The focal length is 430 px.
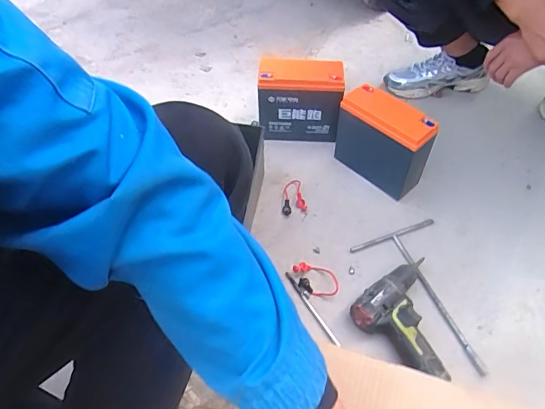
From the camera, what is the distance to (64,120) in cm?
25.7

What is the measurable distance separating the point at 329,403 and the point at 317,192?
1.992 feet

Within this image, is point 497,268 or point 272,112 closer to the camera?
point 497,268

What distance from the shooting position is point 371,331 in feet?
2.308

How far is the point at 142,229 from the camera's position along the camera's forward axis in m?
0.296

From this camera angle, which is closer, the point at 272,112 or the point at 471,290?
the point at 471,290

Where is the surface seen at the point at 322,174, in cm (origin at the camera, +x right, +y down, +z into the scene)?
(11.2, -6.7, 95.9)

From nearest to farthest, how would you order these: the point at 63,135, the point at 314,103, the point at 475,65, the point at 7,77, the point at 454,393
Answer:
1. the point at 7,77
2. the point at 63,135
3. the point at 454,393
4. the point at 314,103
5. the point at 475,65

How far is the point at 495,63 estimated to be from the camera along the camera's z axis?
833 mm

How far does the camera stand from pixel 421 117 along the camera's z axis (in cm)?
81.6

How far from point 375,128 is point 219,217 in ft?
1.948

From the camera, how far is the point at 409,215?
0.877 meters

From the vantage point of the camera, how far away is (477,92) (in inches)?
45.73

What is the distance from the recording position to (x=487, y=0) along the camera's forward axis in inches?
30.57

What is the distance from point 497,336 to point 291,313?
542 millimetres

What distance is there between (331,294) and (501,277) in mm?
324

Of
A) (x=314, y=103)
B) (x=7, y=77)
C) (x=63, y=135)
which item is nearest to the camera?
(x=7, y=77)

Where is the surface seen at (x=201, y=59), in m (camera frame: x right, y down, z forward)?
(-0.204, -0.418, 1.236)

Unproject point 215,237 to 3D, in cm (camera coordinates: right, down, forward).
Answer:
(-4.1, 2.4, 31.0)

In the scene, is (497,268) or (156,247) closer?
(156,247)

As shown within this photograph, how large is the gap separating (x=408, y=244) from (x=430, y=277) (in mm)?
84

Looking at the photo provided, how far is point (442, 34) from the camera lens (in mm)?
935

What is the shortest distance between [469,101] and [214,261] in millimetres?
1098
